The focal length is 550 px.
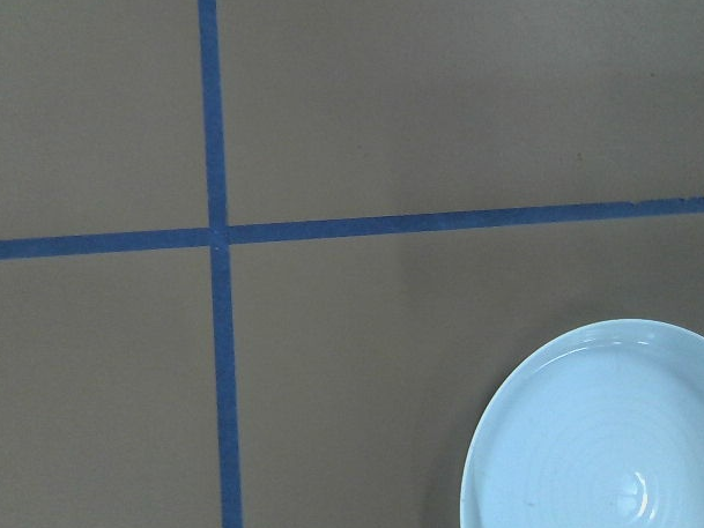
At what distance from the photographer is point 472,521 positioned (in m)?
0.29

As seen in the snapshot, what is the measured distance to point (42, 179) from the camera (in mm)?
290

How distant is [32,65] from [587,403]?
359 millimetres

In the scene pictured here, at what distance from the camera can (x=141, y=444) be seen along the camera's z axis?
0.28m

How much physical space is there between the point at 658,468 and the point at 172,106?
33.8 cm

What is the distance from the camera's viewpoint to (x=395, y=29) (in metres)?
0.32

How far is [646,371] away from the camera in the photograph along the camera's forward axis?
0.31 metres

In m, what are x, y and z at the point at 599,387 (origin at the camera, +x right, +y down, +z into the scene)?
(0.138, 0.069, 0.304)

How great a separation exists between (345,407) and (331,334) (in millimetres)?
40

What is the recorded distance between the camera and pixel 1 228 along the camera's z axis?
0.933 feet

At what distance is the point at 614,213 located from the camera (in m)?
0.32

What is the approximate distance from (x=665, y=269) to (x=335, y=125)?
0.21m

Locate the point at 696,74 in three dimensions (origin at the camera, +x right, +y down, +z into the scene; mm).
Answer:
(213, -117, 341)

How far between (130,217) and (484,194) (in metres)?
0.20

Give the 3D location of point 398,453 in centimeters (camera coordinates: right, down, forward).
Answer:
(2.5, 10.2, 29.2)

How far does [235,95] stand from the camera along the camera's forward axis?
0.31 m

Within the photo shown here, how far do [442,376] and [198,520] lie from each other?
0.487 ft

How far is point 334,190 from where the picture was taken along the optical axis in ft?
1.01
